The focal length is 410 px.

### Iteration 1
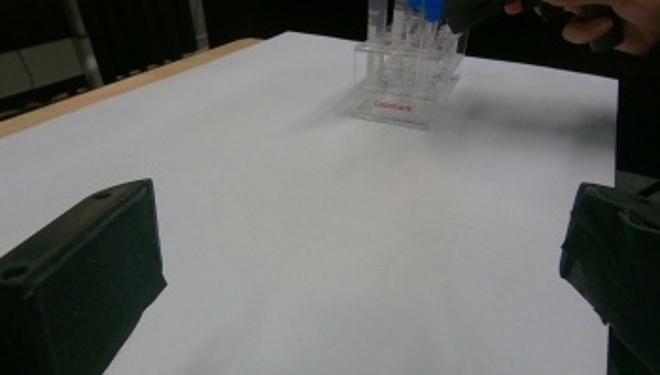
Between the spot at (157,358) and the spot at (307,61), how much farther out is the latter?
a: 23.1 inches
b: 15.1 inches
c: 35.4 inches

b: 15.1 inches

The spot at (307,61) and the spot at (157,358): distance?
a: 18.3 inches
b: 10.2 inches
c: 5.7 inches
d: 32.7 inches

a: 18.3 inches

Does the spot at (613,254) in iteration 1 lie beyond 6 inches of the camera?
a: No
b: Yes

a: No


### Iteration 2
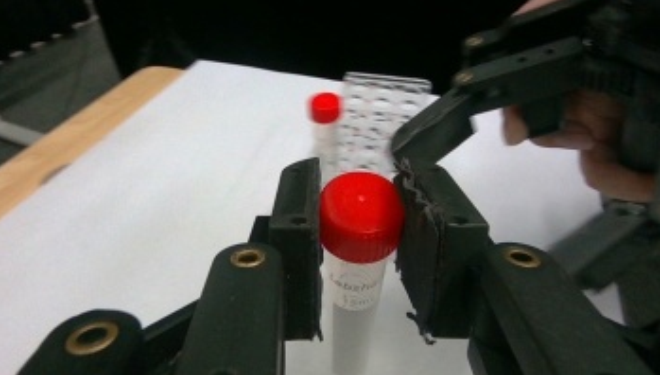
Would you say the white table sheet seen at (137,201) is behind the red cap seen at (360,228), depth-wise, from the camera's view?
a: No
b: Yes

b: Yes

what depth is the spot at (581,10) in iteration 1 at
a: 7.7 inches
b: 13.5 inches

b: 13.5 inches

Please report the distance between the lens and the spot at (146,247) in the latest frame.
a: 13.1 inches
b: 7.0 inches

a: 13.1 inches

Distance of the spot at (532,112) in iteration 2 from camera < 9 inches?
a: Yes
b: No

a: Yes

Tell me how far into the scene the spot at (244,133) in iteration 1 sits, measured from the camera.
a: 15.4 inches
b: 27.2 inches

a: 15.4 inches

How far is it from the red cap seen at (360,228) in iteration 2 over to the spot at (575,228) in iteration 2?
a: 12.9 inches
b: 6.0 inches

a: 12.9 inches

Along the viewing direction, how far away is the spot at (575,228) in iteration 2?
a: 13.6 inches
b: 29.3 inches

a: 13.6 inches

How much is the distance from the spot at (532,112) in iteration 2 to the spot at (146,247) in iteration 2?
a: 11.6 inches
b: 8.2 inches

a: 11.6 inches

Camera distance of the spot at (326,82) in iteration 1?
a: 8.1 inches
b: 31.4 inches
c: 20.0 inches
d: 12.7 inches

c: 20.0 inches

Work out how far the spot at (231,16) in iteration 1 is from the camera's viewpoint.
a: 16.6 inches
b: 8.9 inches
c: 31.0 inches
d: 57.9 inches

d: 57.9 inches

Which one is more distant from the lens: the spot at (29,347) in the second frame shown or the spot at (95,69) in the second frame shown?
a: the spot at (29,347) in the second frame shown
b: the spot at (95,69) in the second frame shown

b: the spot at (95,69) in the second frame shown

